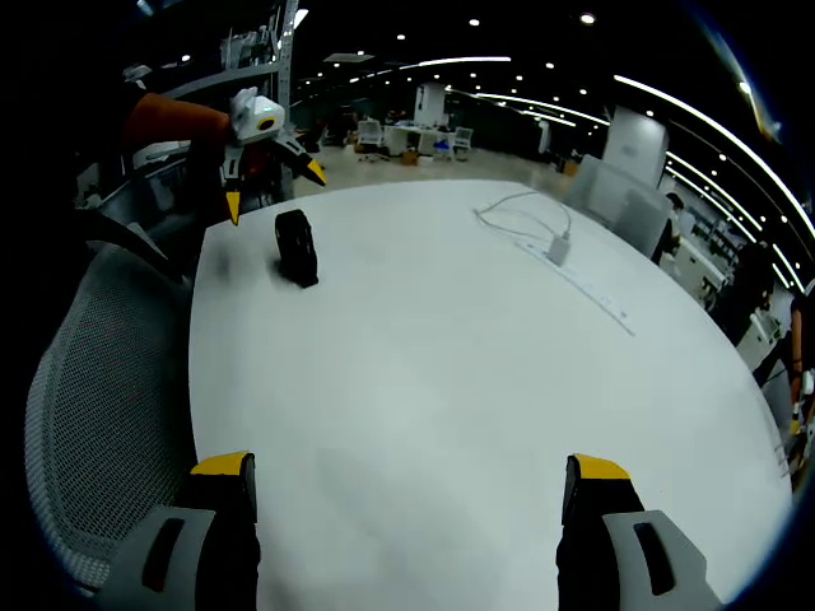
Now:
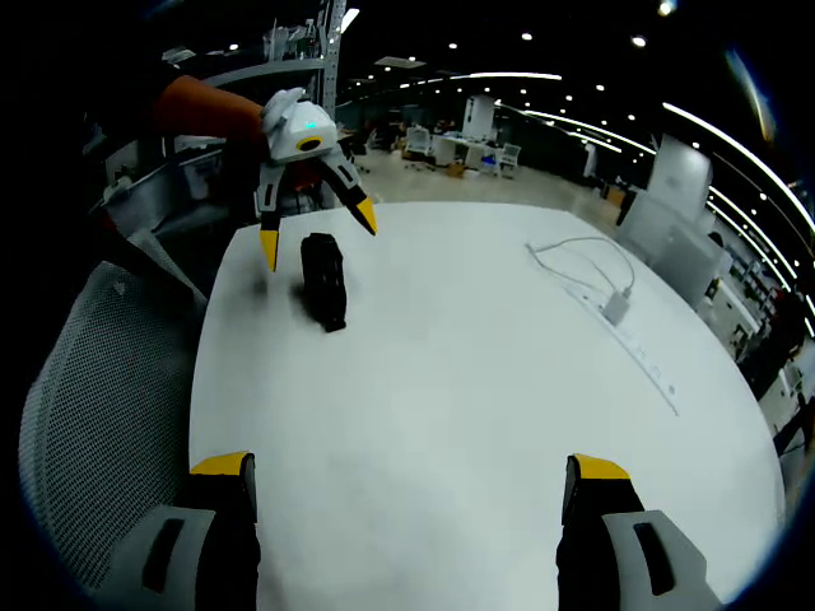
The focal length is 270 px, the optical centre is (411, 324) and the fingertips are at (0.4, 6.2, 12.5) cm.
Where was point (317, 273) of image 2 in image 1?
[292, 237]
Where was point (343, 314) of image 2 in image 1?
[315, 273]
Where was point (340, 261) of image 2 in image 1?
[309, 229]
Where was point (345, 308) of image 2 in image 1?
[317, 268]
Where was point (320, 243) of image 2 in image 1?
[291, 217]
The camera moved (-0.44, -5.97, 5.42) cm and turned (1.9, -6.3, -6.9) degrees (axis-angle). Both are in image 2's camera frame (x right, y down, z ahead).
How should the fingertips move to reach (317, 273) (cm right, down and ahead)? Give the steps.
Same point in image 1: (292, 237)
Lens distortion: too large to triangulate
Depth ≈ 28.0 cm
Right of the camera ≈ -10.3 cm
Down from the camera ≈ -5.6 cm
From the fingertips = (right, down, depth) - fingertips = (-10.3, -5.6, 28.0) - (0.4, 6.2, 12.5) = (-10.7, -11.8, 15.5) cm
Between the fingers? no
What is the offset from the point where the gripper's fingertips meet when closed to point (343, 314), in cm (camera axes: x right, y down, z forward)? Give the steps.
Same point in image 1: (315, 273)
Lens distortion: too large to triangulate
Depth ≈ 30.3 cm
Right of the camera ≈ -7.8 cm
Down from the camera ≈ -1.1 cm
From the fingertips = (right, down, depth) - fingertips = (-7.8, -1.1, 30.3) - (0.4, 6.2, 12.5) = (-8.2, -7.3, 17.8) cm
Between the fingers? no
